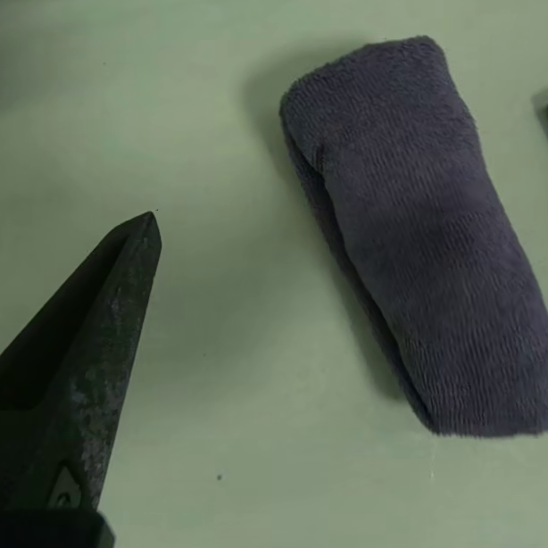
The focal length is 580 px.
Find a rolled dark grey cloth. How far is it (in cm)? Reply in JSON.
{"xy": [427, 247], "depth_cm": 16.3}
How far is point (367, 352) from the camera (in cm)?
20.9
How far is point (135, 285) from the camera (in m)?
0.108
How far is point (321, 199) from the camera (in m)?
0.200
